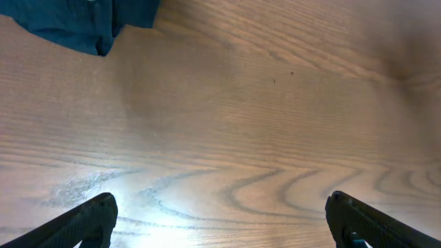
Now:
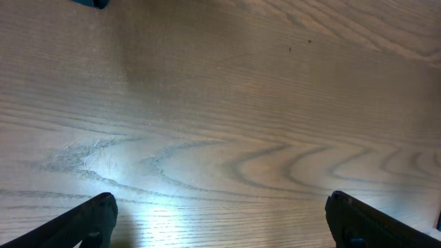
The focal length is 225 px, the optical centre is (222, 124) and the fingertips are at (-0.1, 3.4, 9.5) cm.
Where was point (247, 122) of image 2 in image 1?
[239, 150]
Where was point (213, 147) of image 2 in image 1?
[208, 175]
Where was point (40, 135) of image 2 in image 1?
[44, 172]
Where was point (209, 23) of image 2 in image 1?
[199, 63]
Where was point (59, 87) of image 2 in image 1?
[64, 126]
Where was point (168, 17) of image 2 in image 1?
[163, 60]
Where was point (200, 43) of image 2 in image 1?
[192, 81]
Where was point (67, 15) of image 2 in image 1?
[74, 63]
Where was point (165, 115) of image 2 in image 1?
[161, 147]
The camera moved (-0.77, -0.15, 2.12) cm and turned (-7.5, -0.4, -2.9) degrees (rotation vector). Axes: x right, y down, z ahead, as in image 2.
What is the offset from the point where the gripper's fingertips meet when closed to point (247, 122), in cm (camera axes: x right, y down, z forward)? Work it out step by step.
In image 1: (239, 150)
Lens distortion: small
Without the rotation = (239, 150) rotated by (7.5, 0.4, 2.9) degrees = (240, 121)
Parallax in x = 240 - 247 = -7 px, too small to triangulate
Depth by eye ≈ 32.5 cm
Right of the camera = (x - centre x) · depth / focal length = (247 - 222) · 32.5 / 225 = 3.6 cm
Down from the camera = (y - centre y) · depth / focal length = (122 - 124) · 32.5 / 225 = -0.3 cm
Offset = (right, down, depth) - fingertips = (3.6, -0.3, 32.5) - (-0.1, 3.4, 9.5) = (3.7, -3.7, 23.0) cm
Between the fingers? no
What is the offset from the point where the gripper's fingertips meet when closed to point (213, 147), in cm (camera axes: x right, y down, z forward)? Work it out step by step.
In image 1: (208, 175)
Lens distortion: small
Without the rotation = (208, 175) rotated by (7.5, 0.4, 2.9) degrees = (208, 144)
Parallax in x = 208 - 213 = -5 px, too small to triangulate
Depth by eye ≈ 31.3 cm
Right of the camera = (x - centre x) · depth / focal length = (213 - 222) · 31.3 / 225 = -1.3 cm
Down from the camera = (y - centre y) · depth / focal length = (147 - 124) · 31.3 / 225 = 3.2 cm
Offset = (right, down, depth) - fingertips = (-1.3, 3.2, 31.3) - (-0.1, 3.4, 9.5) = (-1.2, -0.2, 21.8) cm
Between the fingers? no
